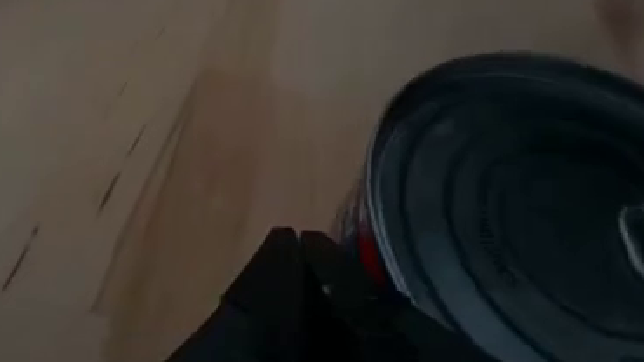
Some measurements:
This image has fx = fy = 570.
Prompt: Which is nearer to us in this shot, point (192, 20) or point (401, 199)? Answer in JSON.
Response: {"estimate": "point (401, 199)"}

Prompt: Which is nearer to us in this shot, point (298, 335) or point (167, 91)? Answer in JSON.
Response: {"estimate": "point (298, 335)"}

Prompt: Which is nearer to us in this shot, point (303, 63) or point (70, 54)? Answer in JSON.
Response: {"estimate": "point (70, 54)"}

